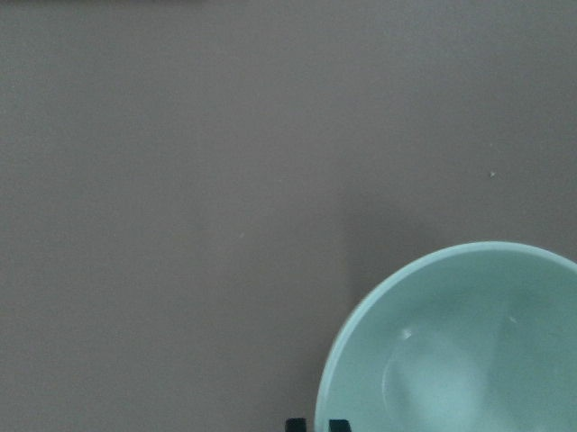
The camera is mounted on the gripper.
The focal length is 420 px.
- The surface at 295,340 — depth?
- 20.3 cm
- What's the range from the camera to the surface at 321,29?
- 22.1 cm
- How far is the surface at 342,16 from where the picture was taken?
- 22.3 cm
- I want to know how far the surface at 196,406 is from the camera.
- 19.7 cm
